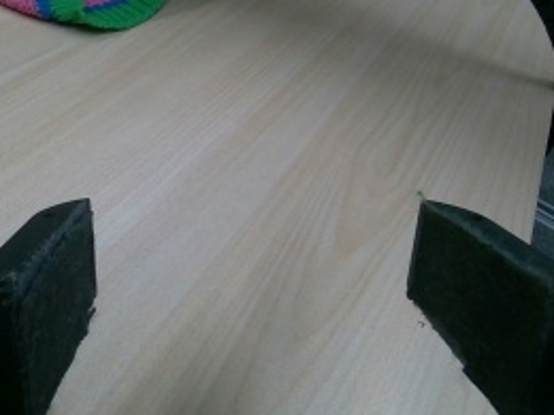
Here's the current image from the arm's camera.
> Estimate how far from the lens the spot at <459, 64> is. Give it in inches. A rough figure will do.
About 12 inches.
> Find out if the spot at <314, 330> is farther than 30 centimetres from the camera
No
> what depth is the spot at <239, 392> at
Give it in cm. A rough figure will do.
14 centimetres, roughly.
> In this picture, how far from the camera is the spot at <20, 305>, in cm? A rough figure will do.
It's about 6 centimetres away.
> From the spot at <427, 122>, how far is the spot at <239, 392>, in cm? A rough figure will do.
It comes to 18 centimetres.
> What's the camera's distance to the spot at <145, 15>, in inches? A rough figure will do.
Its depth is about 9 inches.
